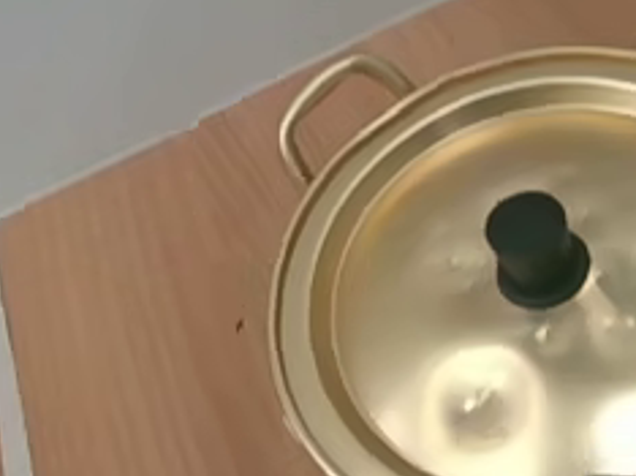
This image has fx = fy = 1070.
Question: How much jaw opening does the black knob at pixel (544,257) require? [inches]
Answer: About 0.9 in

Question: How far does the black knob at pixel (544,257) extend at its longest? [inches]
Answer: About 1.3 in

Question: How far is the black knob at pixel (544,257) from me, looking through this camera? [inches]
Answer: About 11.5 in

